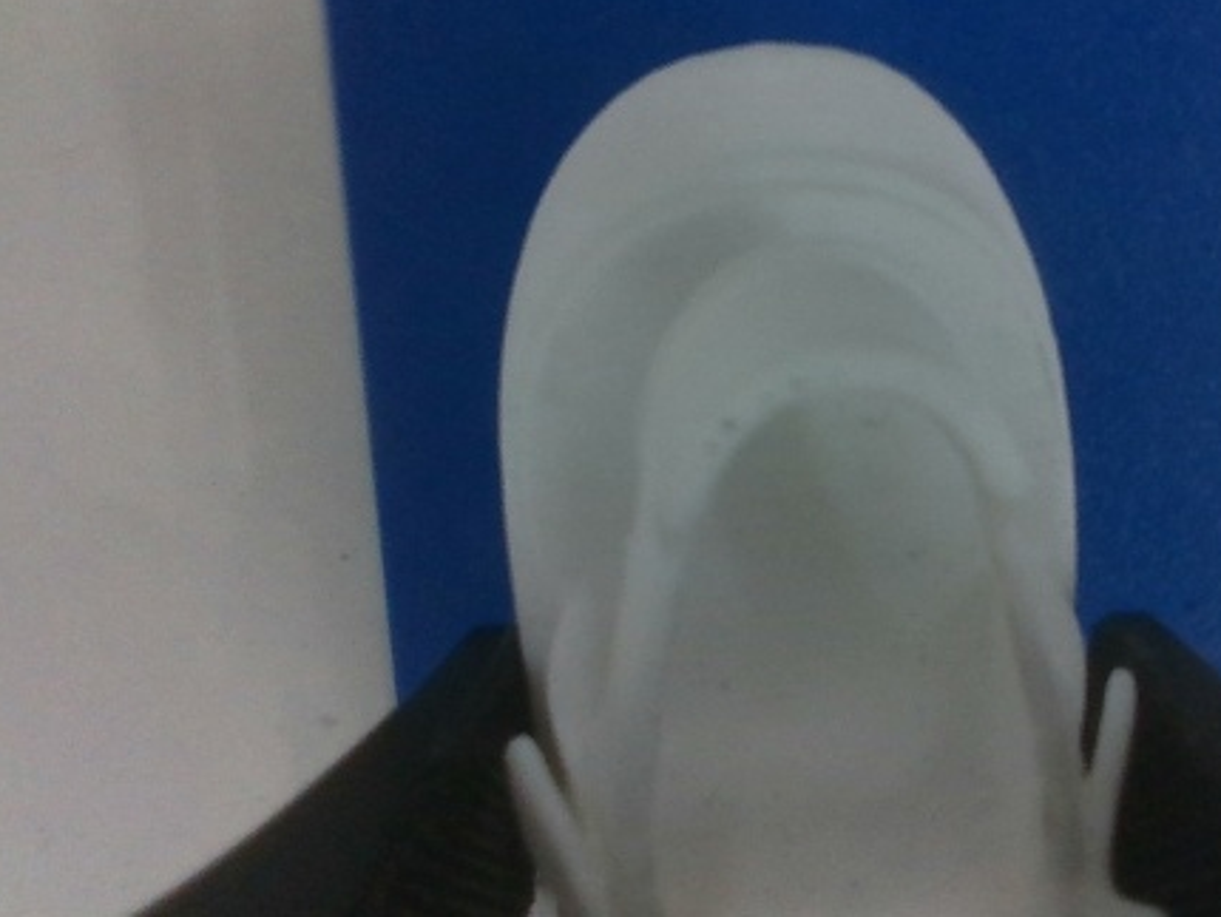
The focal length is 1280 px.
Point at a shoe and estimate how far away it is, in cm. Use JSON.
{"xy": [785, 452], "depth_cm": 12.5}
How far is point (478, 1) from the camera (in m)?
0.133
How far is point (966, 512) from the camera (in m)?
0.126
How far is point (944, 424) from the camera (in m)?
0.126
